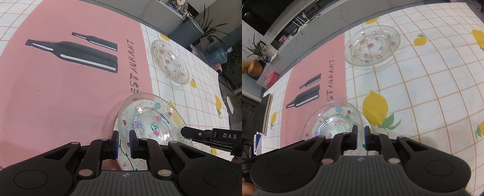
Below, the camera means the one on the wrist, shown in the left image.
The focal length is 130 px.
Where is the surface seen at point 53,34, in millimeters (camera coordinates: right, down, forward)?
(-126, -119, 208)

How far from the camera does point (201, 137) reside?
176 mm

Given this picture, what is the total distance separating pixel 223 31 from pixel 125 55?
2.15 metres

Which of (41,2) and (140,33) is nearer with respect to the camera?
(41,2)

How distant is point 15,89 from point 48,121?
0.07m

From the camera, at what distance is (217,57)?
1.84 metres

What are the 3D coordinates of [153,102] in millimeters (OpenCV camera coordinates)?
(54, 8, 217)

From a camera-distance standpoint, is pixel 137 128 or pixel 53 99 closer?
pixel 53 99

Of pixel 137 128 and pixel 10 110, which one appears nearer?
pixel 10 110

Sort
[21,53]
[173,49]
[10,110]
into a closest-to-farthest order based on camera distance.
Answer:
[10,110]
[21,53]
[173,49]

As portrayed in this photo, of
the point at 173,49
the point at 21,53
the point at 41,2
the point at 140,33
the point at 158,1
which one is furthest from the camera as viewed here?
the point at 158,1

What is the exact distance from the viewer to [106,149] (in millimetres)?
97

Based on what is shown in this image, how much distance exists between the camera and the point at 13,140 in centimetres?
12.0

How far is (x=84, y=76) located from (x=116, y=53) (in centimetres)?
9.8

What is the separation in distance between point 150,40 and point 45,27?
0.28 metres

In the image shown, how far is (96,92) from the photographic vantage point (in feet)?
0.68

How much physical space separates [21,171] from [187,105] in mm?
361

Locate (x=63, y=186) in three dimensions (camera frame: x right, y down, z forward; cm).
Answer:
(-2.5, 3.9, 4.6)

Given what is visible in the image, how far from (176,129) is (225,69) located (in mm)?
2716

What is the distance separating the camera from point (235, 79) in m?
2.30

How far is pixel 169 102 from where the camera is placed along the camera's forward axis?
29.0 centimetres

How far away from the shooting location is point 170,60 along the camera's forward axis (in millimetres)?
369

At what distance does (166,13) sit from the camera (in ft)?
3.90
